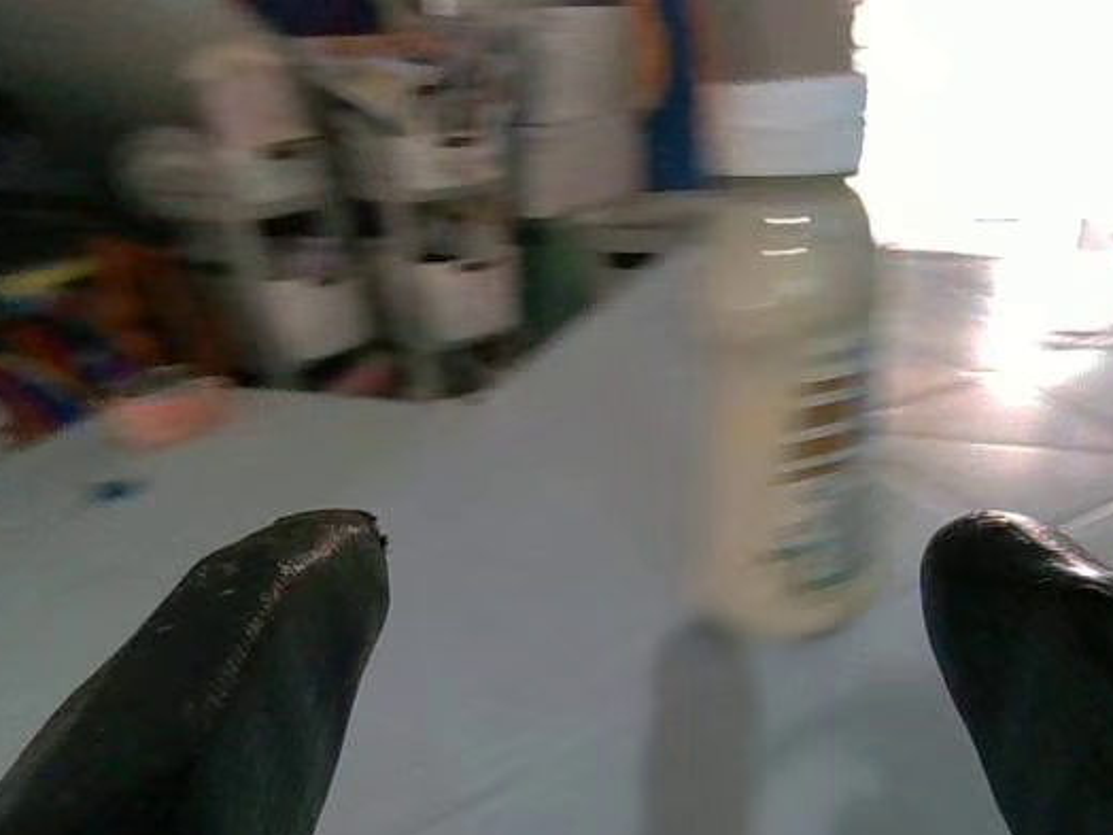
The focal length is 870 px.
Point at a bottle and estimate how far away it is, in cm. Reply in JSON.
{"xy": [789, 570], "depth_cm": 23.6}
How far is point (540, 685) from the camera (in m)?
0.259
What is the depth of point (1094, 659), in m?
0.071
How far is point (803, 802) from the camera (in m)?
0.217
